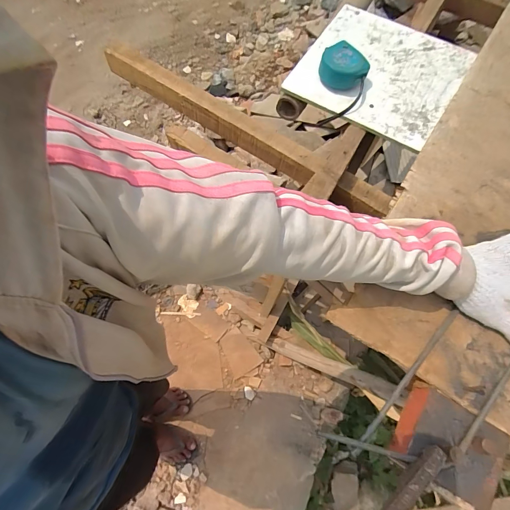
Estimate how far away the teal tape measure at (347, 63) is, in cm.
58.5
